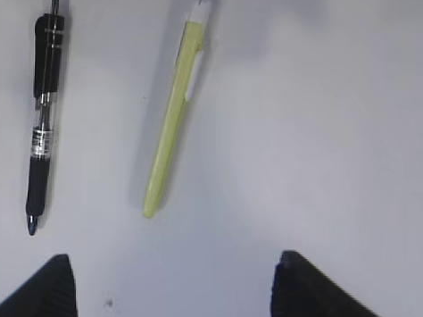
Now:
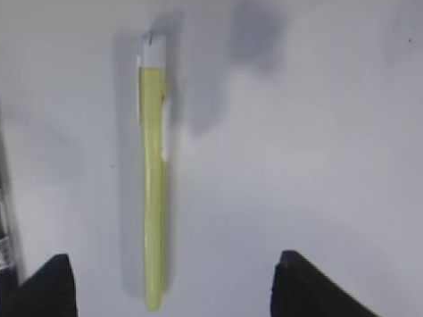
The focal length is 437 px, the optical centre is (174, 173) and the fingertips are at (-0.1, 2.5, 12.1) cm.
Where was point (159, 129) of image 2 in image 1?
[188, 74]
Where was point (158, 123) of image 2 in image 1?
[188, 69]
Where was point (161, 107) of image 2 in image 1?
[194, 57]
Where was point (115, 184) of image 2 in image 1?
[143, 113]
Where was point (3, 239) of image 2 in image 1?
[48, 132]
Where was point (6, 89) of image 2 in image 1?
[81, 18]
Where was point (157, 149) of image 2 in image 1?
[182, 90]
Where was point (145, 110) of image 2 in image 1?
[181, 56]
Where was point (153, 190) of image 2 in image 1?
[170, 124]
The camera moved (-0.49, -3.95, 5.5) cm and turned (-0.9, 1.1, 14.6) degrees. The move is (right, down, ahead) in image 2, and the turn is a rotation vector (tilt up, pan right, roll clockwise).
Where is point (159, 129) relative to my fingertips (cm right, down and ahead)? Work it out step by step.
In image 1: (188, 74)
Lens distortion: small
Corrected for the turn = (188, 74) rotated by (0.9, -1.1, -14.6) degrees = (153, 68)
Shift in y = 68 - 129 = -61 px
Pixels from centre = 68 - 173 = -105 px
Depth = (focal length * move down - pixels from centre * move ahead) / shift = (437 * (-3.95) - (-105) * 5.5) / (-61) = (-1726.15 - (-577.5)) / (-61) = -1148.65 / (-61) = 18.8 cm
Right of the camera = (x - centre x) * depth / focal length = (159 - 174) * 18.8 / 437 = -0.6 cm
Down from the camera = (y - centre y) * depth / focal length = (129 - 173) * 18.8 / 437 = -1.9 cm
From the fingertips = (right, down, depth) - fingertips = (-0.6, -1.9, 18.8) - (-0.1, 2.5, 12.1) = (-0.5, -4.4, 6.7) cm
Between the fingers? no
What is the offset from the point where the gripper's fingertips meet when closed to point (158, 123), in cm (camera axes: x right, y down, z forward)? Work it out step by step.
In image 1: (188, 69)
Lens distortion: small
Corrected for the turn = (188, 69) rotated by (0.9, -1.1, -14.6) degrees = (152, 63)
Shift in y = 63 - 123 = -60 px
Pixels from centre = 63 - 173 = -110 px
Depth = (focal length * move down - pixels from centre * move ahead) / shift = (437 * (-3.95) - (-110) * 5.5) / (-60) = (-1726.15 - (-605)) / (-60) = -1121.15 / (-60) = 18.7 cm
Right of the camera = (x - centre x) * depth / focal length = (158 - 174) * 18.7 / 437 = -0.7 cm
Down from the camera = (y - centre y) * depth / focal length = (123 - 173) * 18.7 / 437 = -2.1 cm
From the fingertips = (right, down, depth) - fingertips = (-0.7, -2.1, 18.7) - (-0.1, 2.5, 12.1) = (-0.6, -4.6, 6.6) cm
Between the fingers? no
